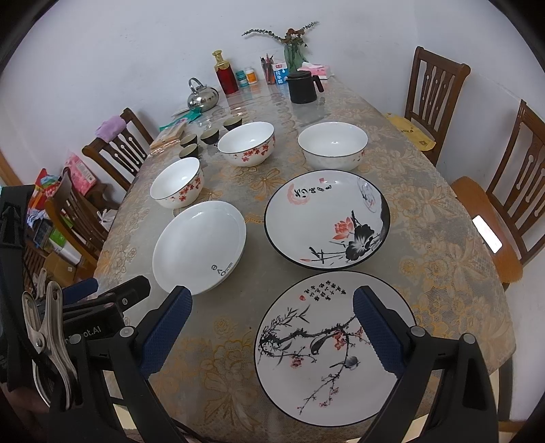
Input: The point at <324, 350> is how far from the camera? Roughly is fine.
Output: Close to 20 cm.
Input: Estimate the camera's range to the lotus-painted plate seen at <326, 218>. Roughly is fine.
Output: Around 31 cm.
Input: i need the depth for the plain white plate seen at <199, 245>
Roughly is fine.
Output: About 35 cm.
Input: Depth to the point at <214, 324>, please. Roughly is fine.
Output: Close to 26 cm.
Input: Looking at this photo, is the plum-branch plate seen at <320, 344> farther from the camera than the point at <387, 338>? True or false?
Output: true
Input: Can you tell if the point at <342, 371> is more than 14 cm away from the camera? True or false?
Output: true
